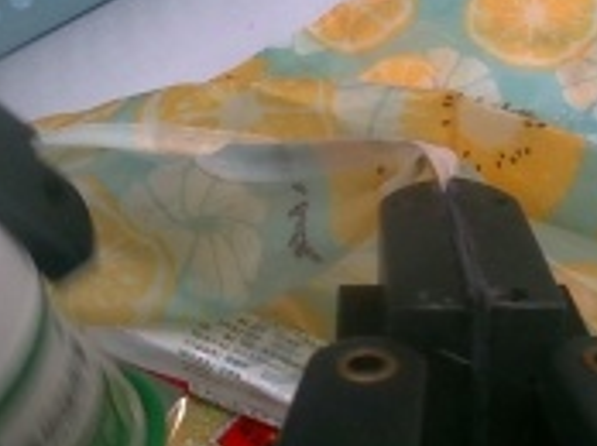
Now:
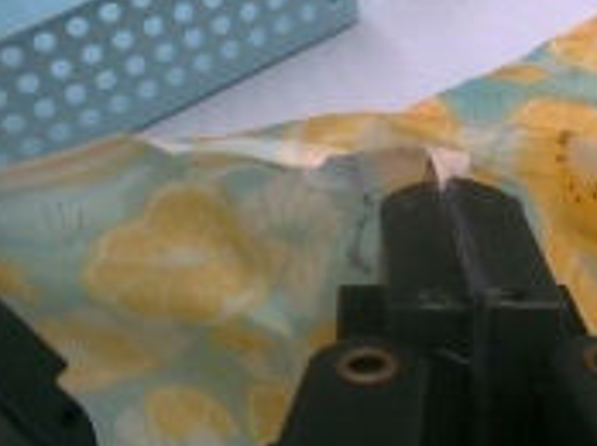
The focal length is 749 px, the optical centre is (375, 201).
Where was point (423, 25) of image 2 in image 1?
out of view
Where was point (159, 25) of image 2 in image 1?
out of view
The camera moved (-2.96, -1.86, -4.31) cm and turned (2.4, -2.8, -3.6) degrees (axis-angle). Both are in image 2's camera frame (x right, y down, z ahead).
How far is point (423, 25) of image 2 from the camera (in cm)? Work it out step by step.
Match in image 1: out of view, so can't triangulate
Estimated depth ≈ 39.2 cm
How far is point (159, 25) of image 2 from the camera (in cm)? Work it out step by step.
Match in image 1: out of view, so can't triangulate
Estimated depth ≈ 33.4 cm
